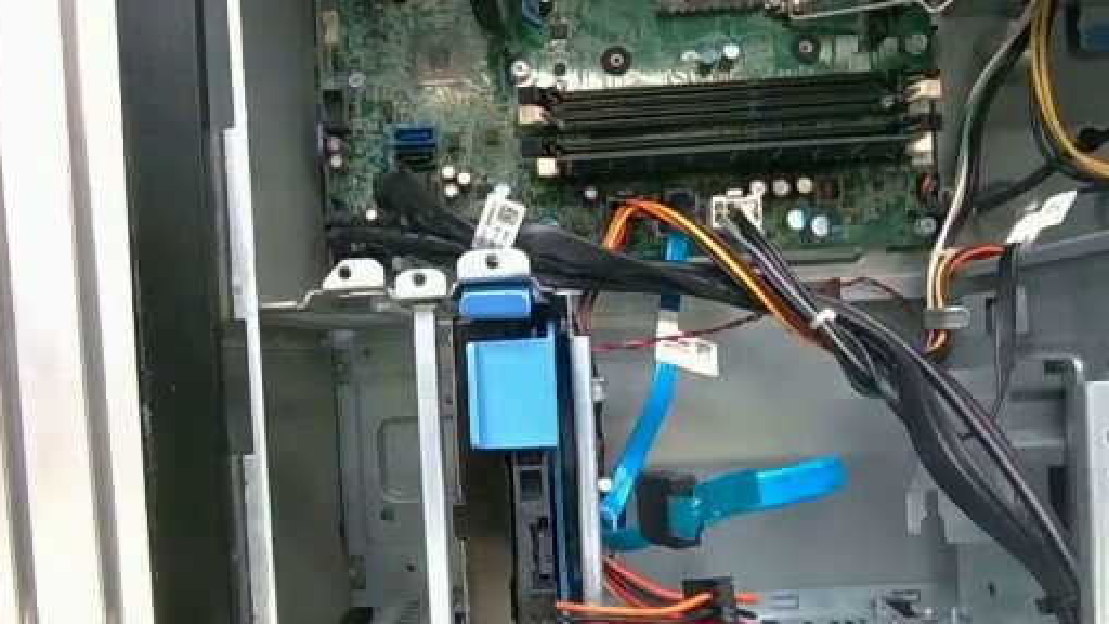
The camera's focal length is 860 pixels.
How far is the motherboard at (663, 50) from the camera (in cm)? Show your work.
Actual span ≈ 24.3 cm
Edge pixels: (321, 50), (932, 50)
Apparent span = 932 - 321 = 611 px
Depth = focal length · actual span / apparent span = 860 · 24.3 / 611 = 34.2 cm
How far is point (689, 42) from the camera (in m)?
0.34
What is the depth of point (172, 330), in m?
0.20
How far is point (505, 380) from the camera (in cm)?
20.7
